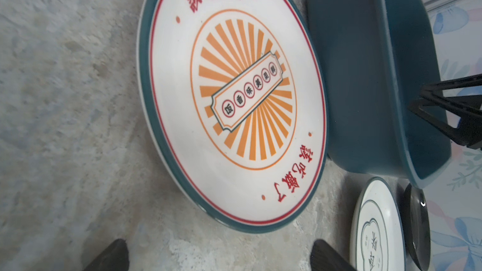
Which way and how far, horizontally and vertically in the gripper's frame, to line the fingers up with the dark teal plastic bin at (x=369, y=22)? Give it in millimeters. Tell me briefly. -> It's 125 mm to the right and 81 mm up.
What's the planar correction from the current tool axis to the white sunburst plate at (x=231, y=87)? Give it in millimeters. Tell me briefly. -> Go 7 mm to the right and 43 mm up.
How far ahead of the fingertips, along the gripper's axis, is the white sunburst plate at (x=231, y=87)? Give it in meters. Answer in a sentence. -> The forward distance from the fingertips along the tool axis to the white sunburst plate at (x=231, y=87) is 0.086 m.
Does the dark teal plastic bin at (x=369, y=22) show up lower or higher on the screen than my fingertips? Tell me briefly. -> The dark teal plastic bin at (x=369, y=22) is higher in the image.
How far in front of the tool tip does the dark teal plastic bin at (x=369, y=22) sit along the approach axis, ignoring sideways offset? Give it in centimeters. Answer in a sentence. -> Depth-wise, along the approach, the dark teal plastic bin at (x=369, y=22) lies in front of the fingers by 13.6 cm.
